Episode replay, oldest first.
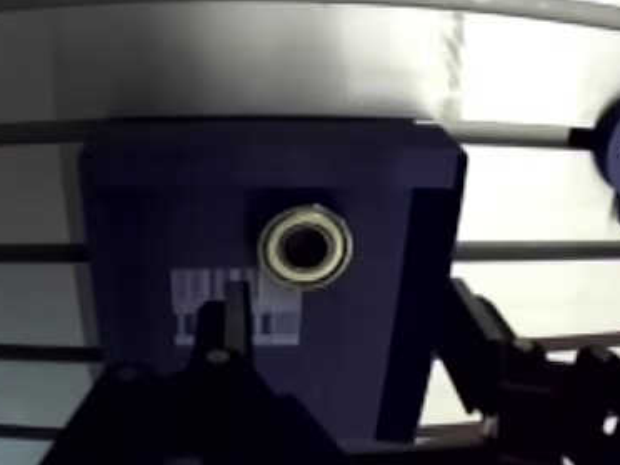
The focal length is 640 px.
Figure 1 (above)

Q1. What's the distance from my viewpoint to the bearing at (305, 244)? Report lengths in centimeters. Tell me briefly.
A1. 23.5 cm, roughly.

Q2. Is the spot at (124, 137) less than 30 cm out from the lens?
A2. yes

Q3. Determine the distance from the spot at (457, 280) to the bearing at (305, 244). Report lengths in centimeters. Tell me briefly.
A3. That's roughly 7.6 cm.

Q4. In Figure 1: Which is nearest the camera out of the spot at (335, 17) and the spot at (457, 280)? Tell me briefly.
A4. the spot at (457, 280)

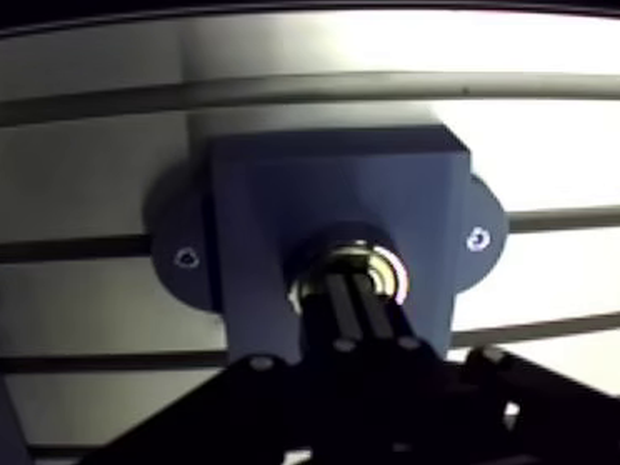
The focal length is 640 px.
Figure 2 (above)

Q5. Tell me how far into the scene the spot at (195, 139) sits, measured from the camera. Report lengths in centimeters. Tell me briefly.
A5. Its depth is about 19.4 cm.

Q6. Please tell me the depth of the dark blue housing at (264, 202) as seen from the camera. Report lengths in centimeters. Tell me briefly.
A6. About 17.9 cm from the camera.

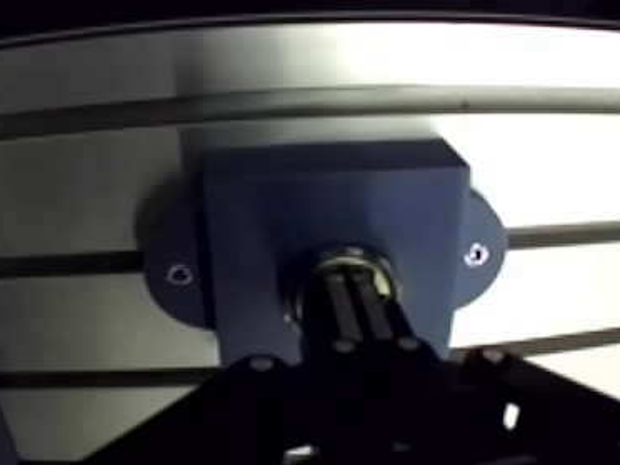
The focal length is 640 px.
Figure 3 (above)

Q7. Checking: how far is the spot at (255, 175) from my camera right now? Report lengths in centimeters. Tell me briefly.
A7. Depth: 17.2 cm.

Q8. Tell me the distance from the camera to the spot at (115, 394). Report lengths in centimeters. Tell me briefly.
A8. Around 22.9 cm.

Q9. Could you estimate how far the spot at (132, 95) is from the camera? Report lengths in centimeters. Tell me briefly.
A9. It's roughly 17.9 cm from the lens.

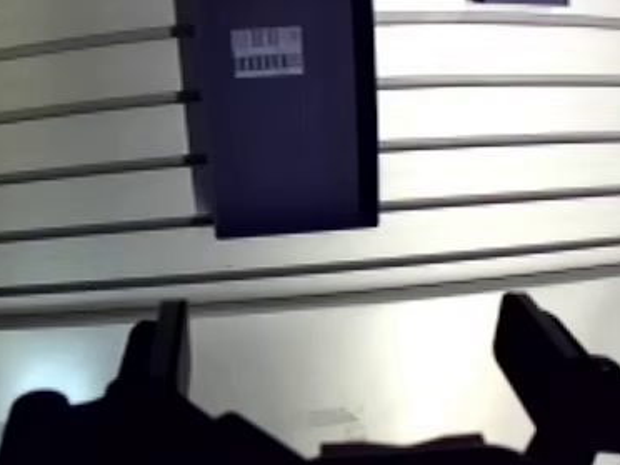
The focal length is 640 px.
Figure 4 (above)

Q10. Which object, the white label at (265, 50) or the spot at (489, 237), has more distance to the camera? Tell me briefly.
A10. That would be the spot at (489, 237).

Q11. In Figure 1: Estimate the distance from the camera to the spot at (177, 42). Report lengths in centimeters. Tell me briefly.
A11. 20.7 cm.

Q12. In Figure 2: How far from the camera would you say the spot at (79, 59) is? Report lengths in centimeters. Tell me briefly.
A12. Estimated at 17.7 cm.

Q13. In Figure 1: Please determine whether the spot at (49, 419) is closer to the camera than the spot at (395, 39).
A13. no

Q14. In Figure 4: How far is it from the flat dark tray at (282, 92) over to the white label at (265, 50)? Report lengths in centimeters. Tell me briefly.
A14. Just about 3.4 cm.

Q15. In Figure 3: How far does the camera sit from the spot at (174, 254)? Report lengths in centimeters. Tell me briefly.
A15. Roughly 19.4 cm.

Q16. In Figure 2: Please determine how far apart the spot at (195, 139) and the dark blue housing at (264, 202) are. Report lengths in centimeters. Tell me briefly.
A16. Roughly 3.4 cm.

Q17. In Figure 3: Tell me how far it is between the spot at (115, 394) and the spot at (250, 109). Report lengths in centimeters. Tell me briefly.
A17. Looks like 11.9 cm.

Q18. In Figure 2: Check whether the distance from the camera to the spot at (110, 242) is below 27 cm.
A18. yes

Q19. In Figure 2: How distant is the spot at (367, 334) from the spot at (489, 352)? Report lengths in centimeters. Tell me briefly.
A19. 2.9 cm

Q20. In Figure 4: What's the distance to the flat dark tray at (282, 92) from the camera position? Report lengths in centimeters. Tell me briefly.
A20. Its depth is about 46.7 cm.

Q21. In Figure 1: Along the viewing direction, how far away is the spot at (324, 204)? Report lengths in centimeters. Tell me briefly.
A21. 23.3 cm, roughly.

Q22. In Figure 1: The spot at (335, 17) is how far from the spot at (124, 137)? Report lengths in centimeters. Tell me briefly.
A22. Around 8.2 cm.

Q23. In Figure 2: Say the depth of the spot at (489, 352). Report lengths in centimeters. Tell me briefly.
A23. It's about 13.7 cm away.

